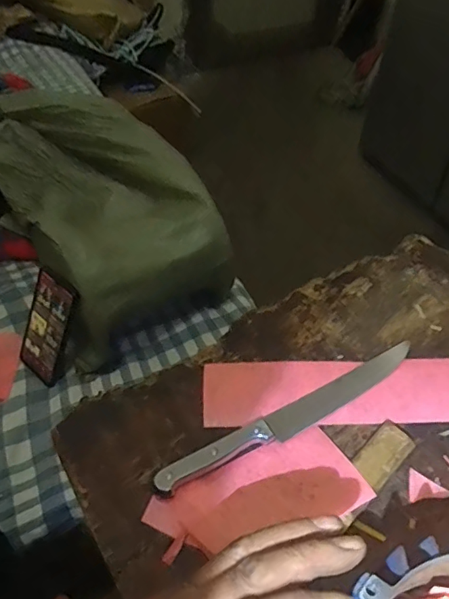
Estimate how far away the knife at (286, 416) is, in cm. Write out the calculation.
Edge pixels: (154, 491), (404, 359)
Actual size across the line of sight: about 26.9 cm
Size in pixels = sqrt((404 - 154)^2 + (491 - 359)^2) = 283 px
Focal length: about 500 px
Distance = focal length * actual size / size in pixels = 500 * 26.9 / 283 = 47.5 cm
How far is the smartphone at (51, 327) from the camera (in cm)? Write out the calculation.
Edge pixels: (59, 279), (38, 379)
Actual size across the line of sight: about 14.5 cm
Size in pixels = sqrt((59 - 38)^2 + (379 - 279)^2) = 102 px
Distance = focal length * actual size / size in pixels = 500 * 14.5 / 102 = 71.1 cm
